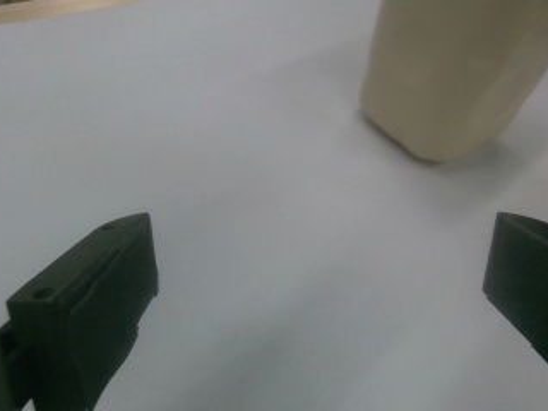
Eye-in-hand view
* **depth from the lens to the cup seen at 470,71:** 175 millimetres.
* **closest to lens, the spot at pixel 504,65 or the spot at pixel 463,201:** The spot at pixel 504,65.
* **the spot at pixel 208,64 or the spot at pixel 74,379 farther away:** The spot at pixel 208,64.
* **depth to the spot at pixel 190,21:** 340 millimetres.
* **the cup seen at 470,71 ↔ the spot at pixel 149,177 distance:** 175 millimetres.
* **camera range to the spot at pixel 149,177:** 211 millimetres.
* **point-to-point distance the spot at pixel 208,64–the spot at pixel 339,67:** 106 millimetres.
